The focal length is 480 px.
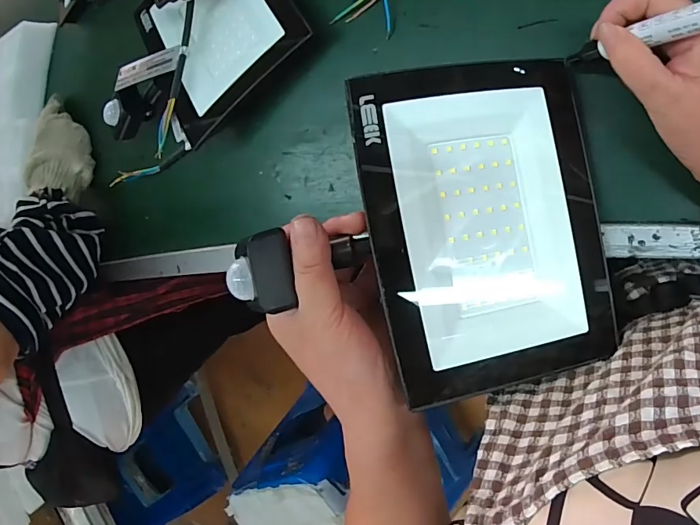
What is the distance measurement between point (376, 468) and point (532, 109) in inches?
9.00

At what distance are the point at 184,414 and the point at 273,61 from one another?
156.9cm

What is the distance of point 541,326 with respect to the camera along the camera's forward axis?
252mm

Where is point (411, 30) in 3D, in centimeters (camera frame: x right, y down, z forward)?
(3.2, -16.5, 31.3)

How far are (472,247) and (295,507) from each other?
2.266 ft

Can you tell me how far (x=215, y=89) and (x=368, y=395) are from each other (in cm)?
27.0

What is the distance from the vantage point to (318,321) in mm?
247

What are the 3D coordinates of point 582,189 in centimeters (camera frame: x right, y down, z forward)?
(13.0, -4.4, 25.0)

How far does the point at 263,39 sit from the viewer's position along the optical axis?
345 millimetres

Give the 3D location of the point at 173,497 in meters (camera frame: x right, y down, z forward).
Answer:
(-0.686, 0.772, 1.492)

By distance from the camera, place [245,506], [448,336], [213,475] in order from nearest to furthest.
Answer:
[448,336], [245,506], [213,475]

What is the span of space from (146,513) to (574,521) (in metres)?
1.678

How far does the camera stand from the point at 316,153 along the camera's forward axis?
0.367 m

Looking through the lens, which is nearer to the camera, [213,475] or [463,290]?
[463,290]

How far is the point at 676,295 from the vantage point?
0.829 feet

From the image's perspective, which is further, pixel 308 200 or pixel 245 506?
pixel 245 506

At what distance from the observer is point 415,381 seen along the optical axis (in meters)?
0.251

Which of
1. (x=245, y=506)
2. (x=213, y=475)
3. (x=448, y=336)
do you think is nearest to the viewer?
(x=448, y=336)

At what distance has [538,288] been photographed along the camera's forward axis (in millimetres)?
259

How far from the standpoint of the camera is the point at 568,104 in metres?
0.251

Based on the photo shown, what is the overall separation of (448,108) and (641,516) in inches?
8.96

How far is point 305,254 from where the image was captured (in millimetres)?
248
